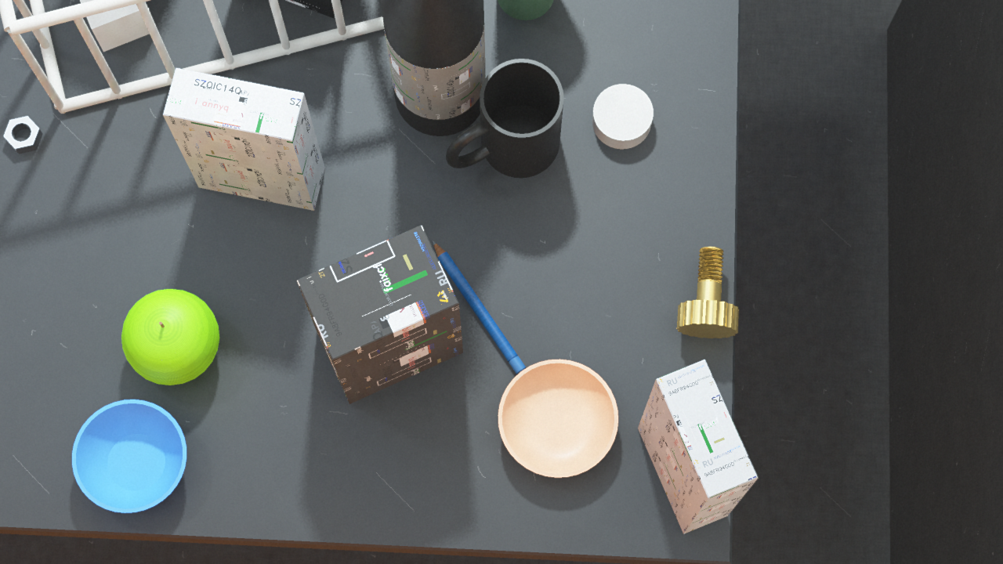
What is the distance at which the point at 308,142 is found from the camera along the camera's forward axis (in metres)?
1.453

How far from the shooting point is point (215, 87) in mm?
1392

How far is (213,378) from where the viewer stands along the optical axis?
4.956 feet

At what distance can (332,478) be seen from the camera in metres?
1.490

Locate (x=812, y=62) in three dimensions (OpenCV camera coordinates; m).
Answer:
(0.426, -0.300, 2.581)

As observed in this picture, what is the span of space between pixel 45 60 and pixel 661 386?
60.9 cm

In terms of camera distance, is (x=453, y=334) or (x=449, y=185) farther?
(x=449, y=185)

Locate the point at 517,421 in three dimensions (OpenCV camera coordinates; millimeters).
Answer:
(13, 110, 1495)

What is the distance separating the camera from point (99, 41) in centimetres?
156.4

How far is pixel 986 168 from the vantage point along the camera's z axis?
6.523 feet

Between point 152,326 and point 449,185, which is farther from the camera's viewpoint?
point 449,185

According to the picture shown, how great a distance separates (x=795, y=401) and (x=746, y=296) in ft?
0.503

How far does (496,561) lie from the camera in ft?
7.880

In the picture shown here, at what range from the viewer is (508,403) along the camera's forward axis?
1.488 m

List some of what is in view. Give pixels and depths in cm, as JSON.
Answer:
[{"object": "nut", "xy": [19, 126], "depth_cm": 155.9}, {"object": "bolt", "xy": [708, 302], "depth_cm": 147.9}]

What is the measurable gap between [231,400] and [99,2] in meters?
0.330

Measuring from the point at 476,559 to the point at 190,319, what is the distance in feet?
3.349
